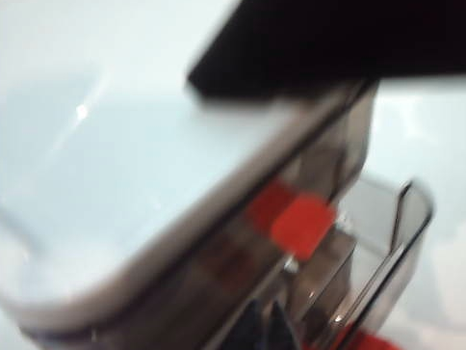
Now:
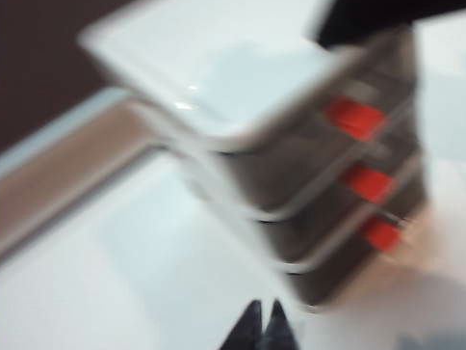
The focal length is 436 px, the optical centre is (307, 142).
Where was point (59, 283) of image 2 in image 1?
out of view
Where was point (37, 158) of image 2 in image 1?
out of view
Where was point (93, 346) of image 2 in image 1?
out of view
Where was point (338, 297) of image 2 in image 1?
out of view
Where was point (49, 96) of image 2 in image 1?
out of view
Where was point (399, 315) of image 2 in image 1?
out of view
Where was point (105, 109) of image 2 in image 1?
out of view
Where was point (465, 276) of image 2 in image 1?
out of view
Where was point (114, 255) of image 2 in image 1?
out of view
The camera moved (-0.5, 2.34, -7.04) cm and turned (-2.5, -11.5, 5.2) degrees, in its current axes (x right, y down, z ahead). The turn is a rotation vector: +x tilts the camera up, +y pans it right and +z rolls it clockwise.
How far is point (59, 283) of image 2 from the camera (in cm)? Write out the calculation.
In image 1: out of view, so can't triangulate
Depth by eye: about 34.1 cm
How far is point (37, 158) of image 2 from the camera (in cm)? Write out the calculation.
In image 1: out of view, so can't triangulate
Depth by eye: about 46.0 cm
